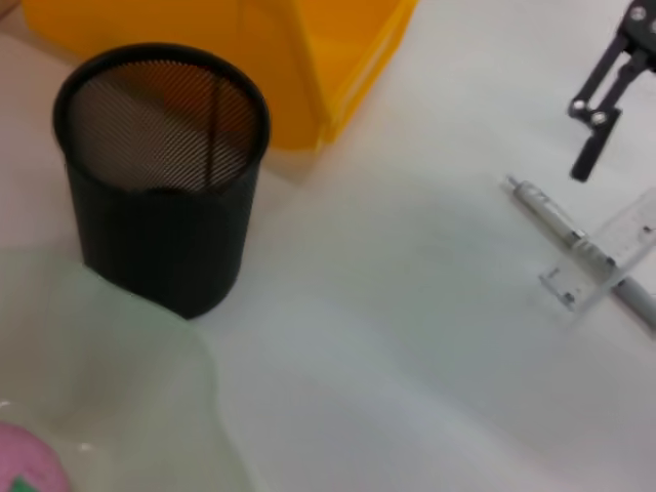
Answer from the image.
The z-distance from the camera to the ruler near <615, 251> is 38.2 centimetres.
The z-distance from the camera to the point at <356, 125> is 40.7 centimetres.
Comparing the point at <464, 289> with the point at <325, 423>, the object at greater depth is the point at <464, 289>.
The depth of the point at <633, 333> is 36.1 centimetres.
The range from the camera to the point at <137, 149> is 30.3 centimetres.
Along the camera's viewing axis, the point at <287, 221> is 35.5 centimetres out.
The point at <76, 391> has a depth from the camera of 26.8 centimetres.
